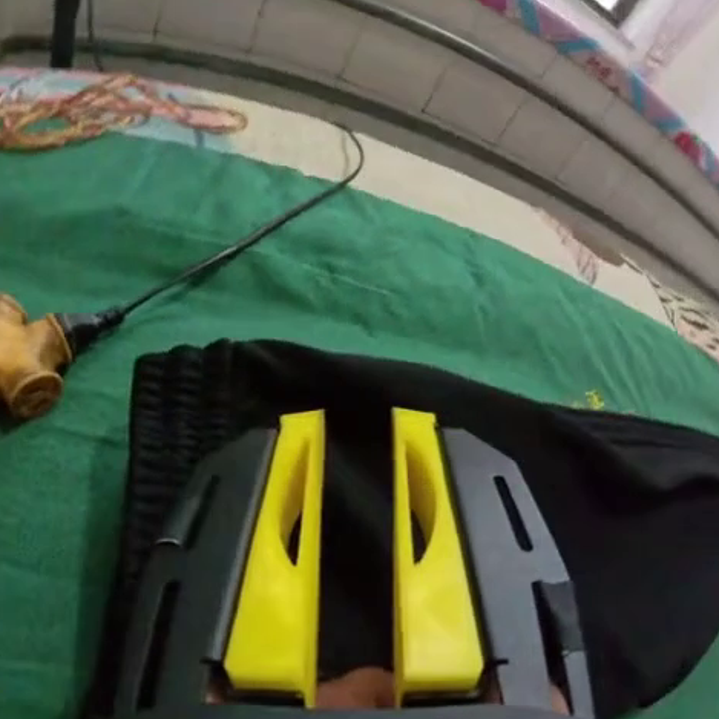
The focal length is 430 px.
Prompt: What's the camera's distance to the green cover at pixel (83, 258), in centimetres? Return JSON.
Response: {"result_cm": 30.0}

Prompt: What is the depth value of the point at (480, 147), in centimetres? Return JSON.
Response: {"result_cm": 104.1}

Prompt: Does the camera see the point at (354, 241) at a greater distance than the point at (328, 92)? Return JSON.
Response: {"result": false}

